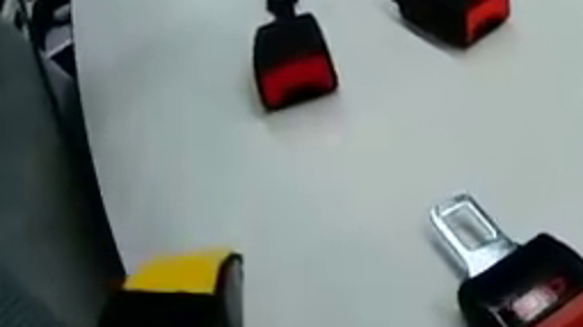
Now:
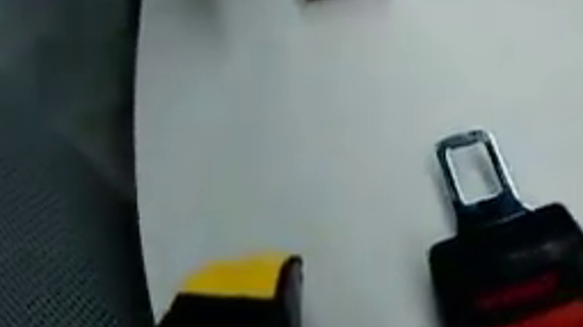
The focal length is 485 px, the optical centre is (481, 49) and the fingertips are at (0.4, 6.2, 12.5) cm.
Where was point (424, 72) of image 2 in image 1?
[391, 160]
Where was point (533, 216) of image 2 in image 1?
[527, 246]
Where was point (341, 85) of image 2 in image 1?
[322, 181]
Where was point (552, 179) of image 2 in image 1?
[525, 223]
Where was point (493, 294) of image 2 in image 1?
[521, 306]
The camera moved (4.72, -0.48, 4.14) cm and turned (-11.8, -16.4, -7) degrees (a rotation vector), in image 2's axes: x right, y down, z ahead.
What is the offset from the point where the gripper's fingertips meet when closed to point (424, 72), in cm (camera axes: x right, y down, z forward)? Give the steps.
Match in image 1: (391, 160)
Lens distortion: small
With the camera's turn undone = (391, 160) rotated by (11.8, 16.4, 7) degrees = (525, 54)
Parallax in x = 525 - 424 = 101 px
Pixels from centre = 525 - 481 = 44 px
Depth = (focal length × move right - pixels from centre × move ahead) / parallax = (485 × 4.72 - 44 × 4.14) / 101 = (2289.2 - 182.16) / 101 = 2107.04 / 101 = 20.9 cm
Right of the camera = (x - centre x) × depth / focal length = (424 - 481) × 20.9 / 485 = -2.5 cm
Down from the camera = (y - centre y) × depth / focal length = (72 - 49) × 20.9 / 485 = 1.0 cm
From the fingertips = (right, down, depth) - fingertips = (-2.5, 1.0, 20.9) - (0.4, 6.2, 12.5) = (-2.9, -5.2, 8.4) cm
Would closing now pinch that exact spot? no
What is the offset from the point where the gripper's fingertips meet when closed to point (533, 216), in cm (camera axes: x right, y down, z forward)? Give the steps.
Match in image 1: (527, 246)
Lens distortion: significant, but it mostly cancels in the depth
With the camera's turn undone = (527, 246) rotated by (11.8, 16.4, 7) degrees = (648, 158)
Parallax in x = 648 - 533 = 115 px
Pixels from centre = 648 - 481 = 167 px
Depth = (focal length × move right - pixels from centre × move ahead) / parallax = (485 × 4.72 - 167 × 4.14) / 115 = (2289.2 - 691.38) / 115 = 1597.82 / 115 = 13.9 cm
Right of the camera ≈ 1.6 cm
Down from the camera ≈ 5.0 cm
From the fingertips = (right, down, depth) - fingertips = (1.6, 5.0, 13.9) - (0.4, 6.2, 12.5) = (1.2, -1.2, 1.4) cm
Would closing now pinch that exact spot? maybe
